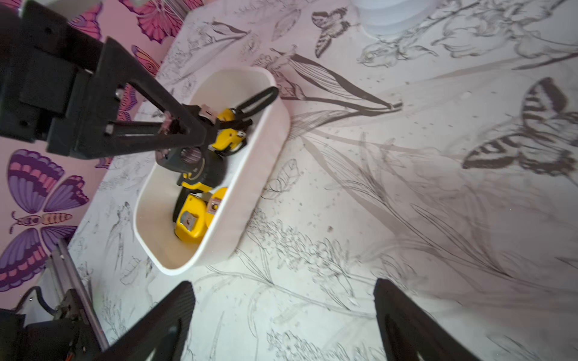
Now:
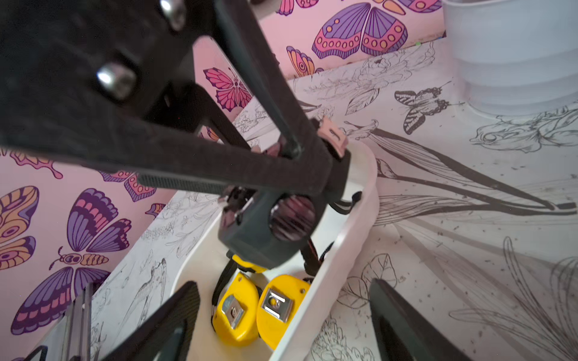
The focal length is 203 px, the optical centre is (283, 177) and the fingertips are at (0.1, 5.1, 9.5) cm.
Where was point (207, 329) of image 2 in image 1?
[172, 238]
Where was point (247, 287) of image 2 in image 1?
[196, 203]
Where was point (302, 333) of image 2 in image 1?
[229, 220]
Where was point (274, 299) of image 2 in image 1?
[216, 205]
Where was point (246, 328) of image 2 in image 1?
[199, 228]
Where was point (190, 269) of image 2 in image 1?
[146, 200]
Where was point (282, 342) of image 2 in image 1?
[211, 227]
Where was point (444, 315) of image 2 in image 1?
[322, 189]
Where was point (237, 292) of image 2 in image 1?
[189, 208]
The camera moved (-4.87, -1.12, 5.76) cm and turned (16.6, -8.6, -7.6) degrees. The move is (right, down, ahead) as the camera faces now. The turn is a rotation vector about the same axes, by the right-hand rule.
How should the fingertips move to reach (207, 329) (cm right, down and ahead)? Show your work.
In image 1: (172, 238)
Lens distortion: small, but non-square pixels can throw off triangulation
Estimated depth ≈ 23.9 cm
Right of the camera ≈ -9.0 cm
Down from the camera ≈ 16.8 cm
From the fingertips = (right, down, depth) − fingertips = (-9.0, 16.8, 23.9) − (0.1, 5.1, 9.5) = (-9.1, 11.7, 14.4) cm
Between the fingers? no
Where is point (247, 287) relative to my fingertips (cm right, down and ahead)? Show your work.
In image 1: (196, 203)
Lens distortion: small, but non-square pixels can throw off triangulation
Estimated depth ≈ 23.0 cm
Right of the camera ≈ -4.2 cm
Down from the camera ≈ 11.6 cm
From the fingertips = (right, down, depth) − fingertips = (-4.2, 11.6, 23.0) − (0.1, 5.1, 9.5) = (-4.3, 6.5, 13.5) cm
Between the fingers? no
